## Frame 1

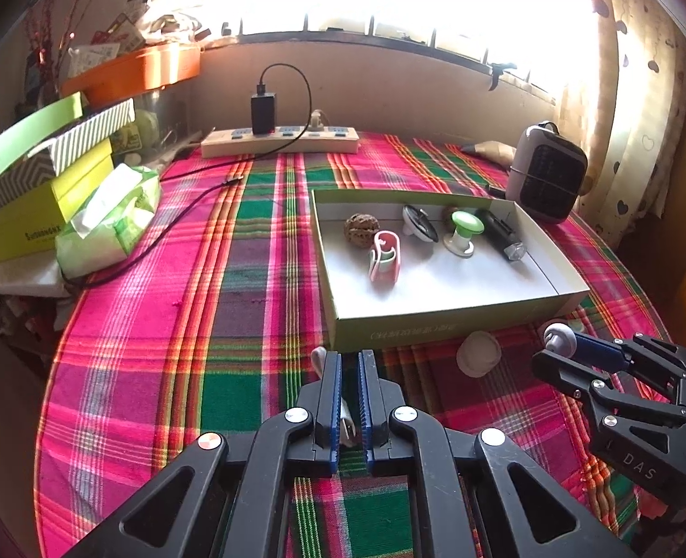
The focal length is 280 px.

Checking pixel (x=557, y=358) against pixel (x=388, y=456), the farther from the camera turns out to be pixel (x=557, y=358).
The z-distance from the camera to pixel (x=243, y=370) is sixteen centimetres.
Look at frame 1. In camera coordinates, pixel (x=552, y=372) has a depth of twelve centimetres.
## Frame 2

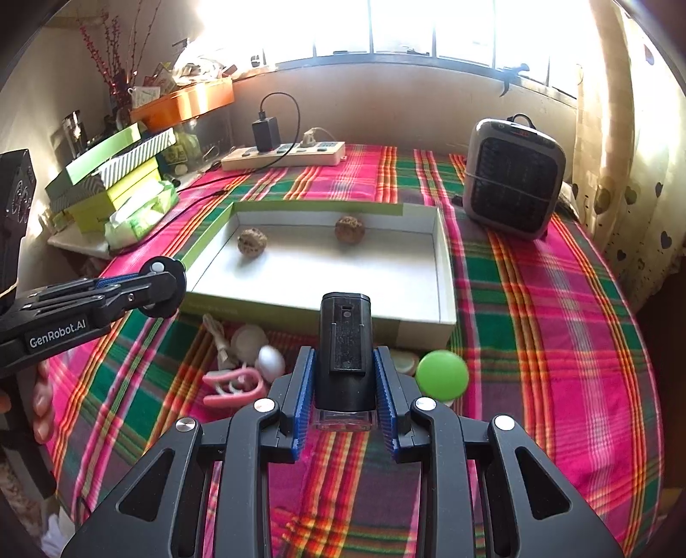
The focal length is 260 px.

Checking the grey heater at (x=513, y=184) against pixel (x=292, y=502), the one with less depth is pixel (x=292, y=502).
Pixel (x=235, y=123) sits fifty-eight centimetres from the camera.
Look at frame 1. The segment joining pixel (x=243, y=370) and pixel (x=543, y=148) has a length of forty-one centimetres.
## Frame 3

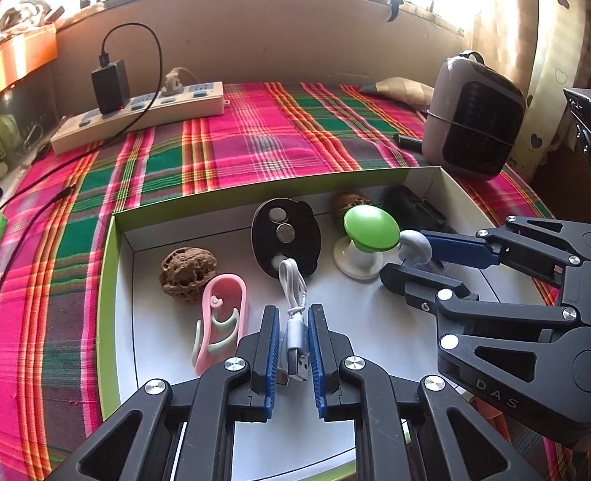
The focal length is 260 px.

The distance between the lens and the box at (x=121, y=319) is ten centimetres.
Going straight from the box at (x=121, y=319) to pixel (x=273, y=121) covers twenty-six centimetres.
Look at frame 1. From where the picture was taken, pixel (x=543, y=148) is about twenty-seven centimetres away.
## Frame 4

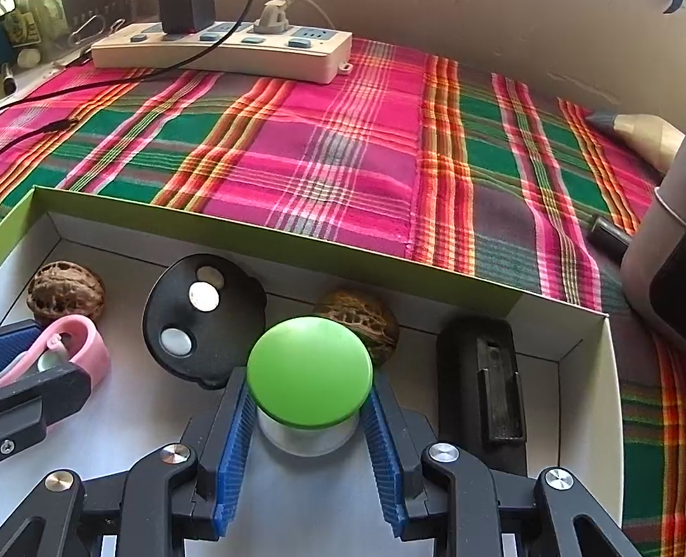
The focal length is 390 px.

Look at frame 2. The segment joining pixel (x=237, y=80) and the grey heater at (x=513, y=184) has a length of sixty-nine centimetres.
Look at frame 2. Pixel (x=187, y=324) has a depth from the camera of twenty-two centimetres.
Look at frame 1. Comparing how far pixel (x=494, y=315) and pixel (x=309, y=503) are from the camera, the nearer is pixel (x=309, y=503).
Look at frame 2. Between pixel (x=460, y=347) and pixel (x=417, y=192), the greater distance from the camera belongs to pixel (x=417, y=192).
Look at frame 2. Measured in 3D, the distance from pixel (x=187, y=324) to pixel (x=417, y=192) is thirty-three centimetres.
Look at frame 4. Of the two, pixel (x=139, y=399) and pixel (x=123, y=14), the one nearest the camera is pixel (x=139, y=399).
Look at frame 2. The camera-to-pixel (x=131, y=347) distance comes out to twenty centimetres.
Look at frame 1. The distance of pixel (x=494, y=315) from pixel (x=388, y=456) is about fourteen centimetres.
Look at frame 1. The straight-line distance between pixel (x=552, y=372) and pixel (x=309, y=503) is fifteen centimetres.
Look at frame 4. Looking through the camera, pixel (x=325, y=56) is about twenty-six centimetres away.
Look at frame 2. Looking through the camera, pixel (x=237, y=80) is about fifty centimetres away.
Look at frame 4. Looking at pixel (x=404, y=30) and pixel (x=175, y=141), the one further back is pixel (x=404, y=30).
